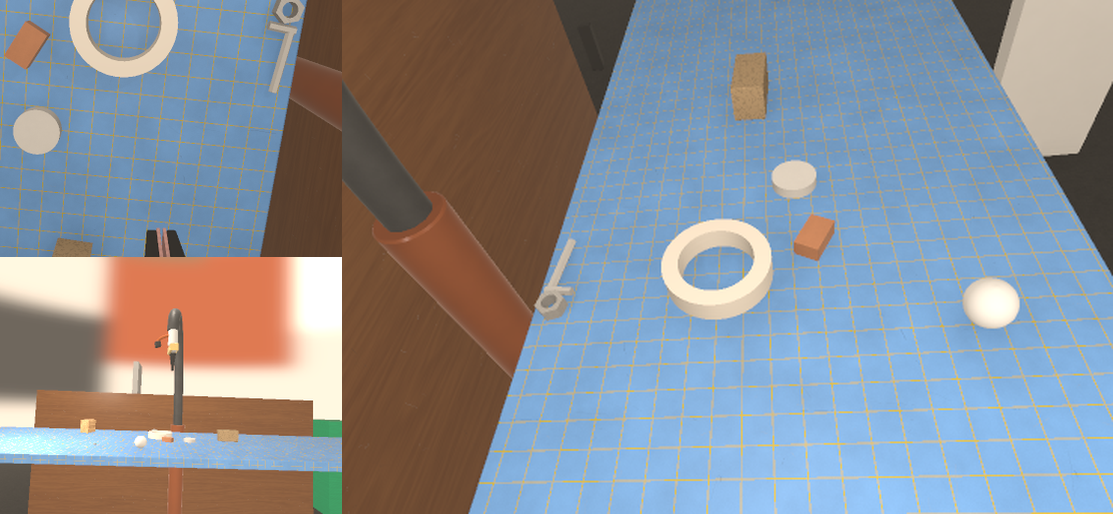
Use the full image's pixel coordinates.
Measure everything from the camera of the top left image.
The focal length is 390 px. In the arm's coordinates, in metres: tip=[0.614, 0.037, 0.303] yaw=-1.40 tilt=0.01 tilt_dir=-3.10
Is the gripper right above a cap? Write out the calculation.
Cap: at (37, 130)
Spot straight below the gripper: (140, 70)
Offset right in the image ≈ -0.109 m
Offset up in the image ≈ -0.069 m
Image right, in the arm's axes = (cos(yaw), sin(yaw)) = (cos(-1.40), sin(-1.40)) = (0.170, -0.985)
Image up, in the arm's axes = (-sin(yaw), cos(yaw)) = (0.985, 0.170)
Move = offset right * image right + offset up * image up = -0.109 * (0.170, -0.985) + (-0.069) * (0.985, 0.170) = (-0.086, 0.096) m
New position = tip + move = (0.614, 0.037) + (-0.086, 0.096) = (0.528, 0.133) m
Length of the move = sqrt((-0.086)^2 + 0.096^2) = 0.129 m
Lined up (within 0.02 m)? 0.129 >= 0.02, so no
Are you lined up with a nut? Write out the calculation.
Nut: at (295, 13)
Spot straight below the gripper: (140, 70)
Offset right in the image ≈ 0.160 m
Offset up in the image ≈ 0.061 m
Image right, in the arm's axes = (cos(yaw), sin(yaw)) = (cos(-1.40), sin(-1.40)) = (0.170, -0.985)
Image up, in the arm's axes = (-sin(yaw), cos(yaw)) = (0.985, 0.170)
Move = offset right * image right + offset up * image up = 0.160 * (0.170, -0.985) + 0.061 * (0.985, 0.170) = (0.087, -0.147) m
New position = tip + move = (0.614, 0.037) + (0.087, -0.147) = (0.701, -0.110) m
Length of the move = sqrt(0.087^2 + (-0.147)^2) = 0.171 m
Lined up (within 0.02 m)? 0.171 >= 0.02, so no
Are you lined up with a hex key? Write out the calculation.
Hex key: at (283, 51)
Spot straight below the gripper: (140, 70)
Offset right in the image ≈ 0.152 m
Offset up in the image ≈ 0.021 m
Image right, in the arm's axes = (cos(yaw), sin(yaw)) = (cos(-1.40), sin(-1.40)) = (0.170, -0.985)
Image up, in the arm's axes = (-sin(yaw), cos(yaw)) = (0.985, 0.170)
Move = offset right * image right + offset up * image up = 0.152 * (0.170, -0.985) + 0.021 * (0.985, 0.170) = (0.047, -0.146) m
New position = tip + move = (0.614, 0.037) + (0.047, -0.146) = (0.661, -0.109) m
Length of the move = sqrt(0.047^2 + (-0.146)^2) = 0.153 m
Lined up (within 0.02 m)? 0.153 >= 0.02, so no
